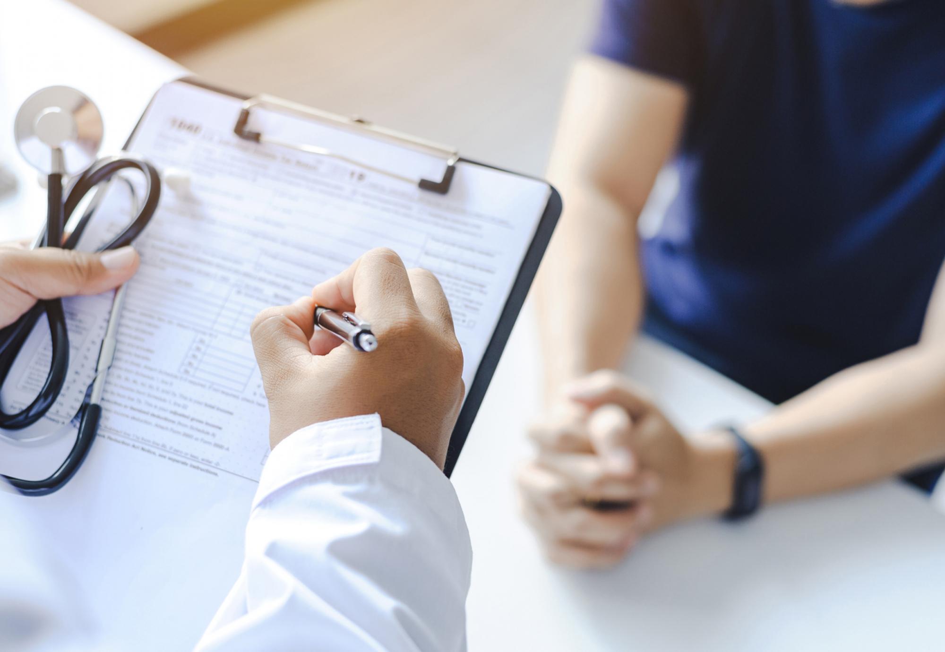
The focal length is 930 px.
* **point (x=38, y=536) z-depth:** 47.7cm
* **point (x=162, y=237) camera distance:** 53.7cm
* **camera depth of the clipboard:** 53.3cm
* **nearest pick (the metal clipboard clip at pixel (x=348, y=124), the silver pen):** the silver pen
* **sensor-to-white lab coat cuff distance:** 41.5cm
* **camera-to-point (x=578, y=466) distance:** 60.9cm
